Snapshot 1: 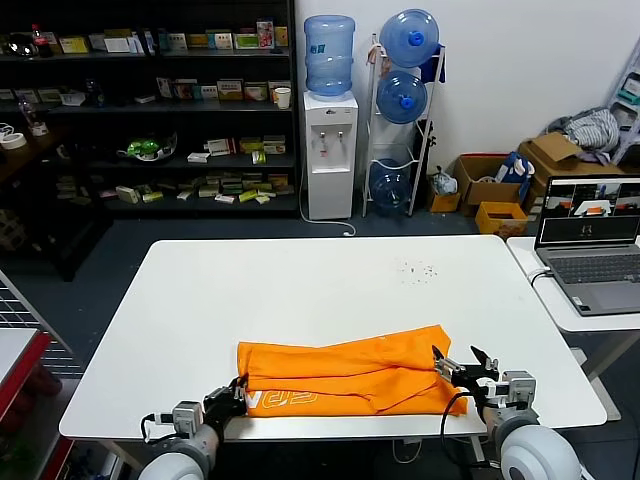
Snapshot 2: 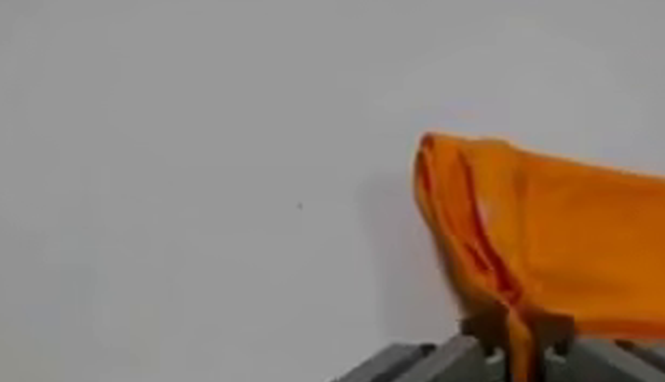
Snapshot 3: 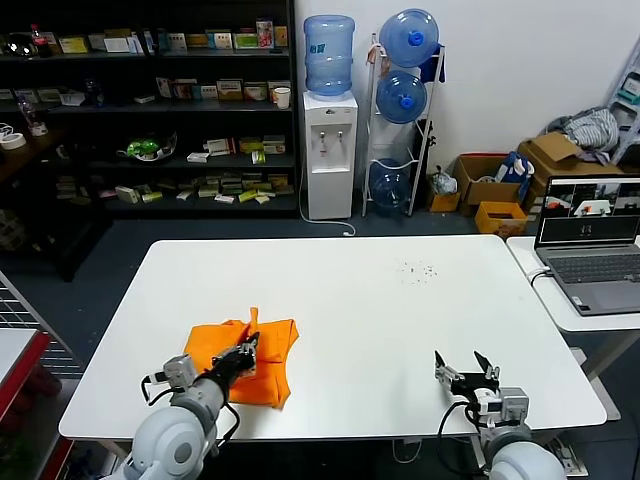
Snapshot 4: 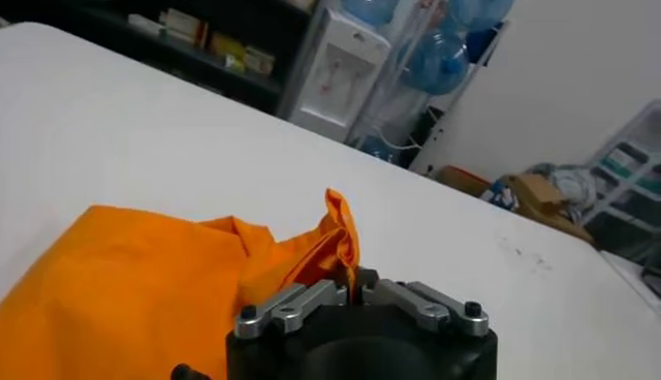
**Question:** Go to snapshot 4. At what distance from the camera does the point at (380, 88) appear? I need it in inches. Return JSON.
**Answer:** {"estimate_in": 77.1}

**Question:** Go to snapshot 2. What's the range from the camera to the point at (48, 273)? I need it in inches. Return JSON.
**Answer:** {"estimate_in": 9.6}

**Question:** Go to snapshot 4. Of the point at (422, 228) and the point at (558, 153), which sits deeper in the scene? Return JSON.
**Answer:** {"estimate": "point at (558, 153)"}

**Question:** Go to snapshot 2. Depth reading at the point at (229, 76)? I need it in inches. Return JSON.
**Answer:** {"estimate_in": 13.2}

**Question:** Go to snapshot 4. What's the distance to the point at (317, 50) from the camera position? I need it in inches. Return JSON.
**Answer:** {"estimate_in": 57.5}

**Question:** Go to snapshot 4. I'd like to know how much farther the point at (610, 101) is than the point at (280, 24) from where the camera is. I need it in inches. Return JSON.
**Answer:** {"estimate_in": 15.8}

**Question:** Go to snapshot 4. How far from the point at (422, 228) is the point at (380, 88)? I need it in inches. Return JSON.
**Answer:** {"estimate_in": 62.3}

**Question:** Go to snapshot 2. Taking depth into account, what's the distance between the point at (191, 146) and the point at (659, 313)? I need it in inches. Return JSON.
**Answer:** {"estimate_in": 7.5}

